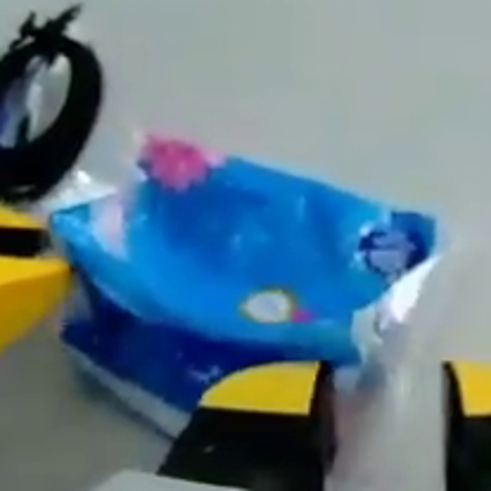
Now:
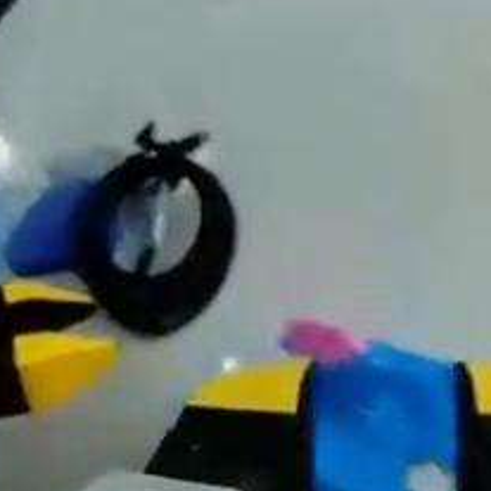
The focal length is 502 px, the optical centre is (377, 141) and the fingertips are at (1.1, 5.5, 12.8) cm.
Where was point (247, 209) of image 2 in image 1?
[118, 71]
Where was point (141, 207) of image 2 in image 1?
[22, 89]
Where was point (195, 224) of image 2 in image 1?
[66, 89]
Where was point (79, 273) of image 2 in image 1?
out of view
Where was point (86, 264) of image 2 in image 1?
out of view
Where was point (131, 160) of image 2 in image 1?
[14, 48]
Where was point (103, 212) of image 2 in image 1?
out of view
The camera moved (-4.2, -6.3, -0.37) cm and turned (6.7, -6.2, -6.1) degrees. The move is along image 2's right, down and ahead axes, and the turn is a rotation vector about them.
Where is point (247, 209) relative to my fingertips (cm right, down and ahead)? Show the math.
Match in image 1: (118, 71)
Lens distortion: too large to triangulate
Depth by eye ≈ 27.9 cm
Right of the camera ≈ -7.4 cm
Down from the camera ≈ 3.9 cm
From the fingertips = (right, down, depth) - fingertips = (-7.4, 3.9, 27.9) - (1.1, 5.5, 12.8) = (-8.5, -1.6, 15.1) cm
If I closed now, would that point be between the fingertips? no
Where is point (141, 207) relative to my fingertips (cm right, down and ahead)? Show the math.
Match in image 1: (22, 89)
Lens distortion: too large to triangulate
Depth by eye ≈ 28.6 cm
Right of the camera ≈ -14.7 cm
Down from the camera ≈ 4.1 cm
From the fingertips = (right, down, depth) - fingertips = (-14.7, 4.1, 28.6) - (1.1, 5.5, 12.8) = (-15.8, -1.4, 15.8) cm
If I closed now, would that point be between the fingertips? no
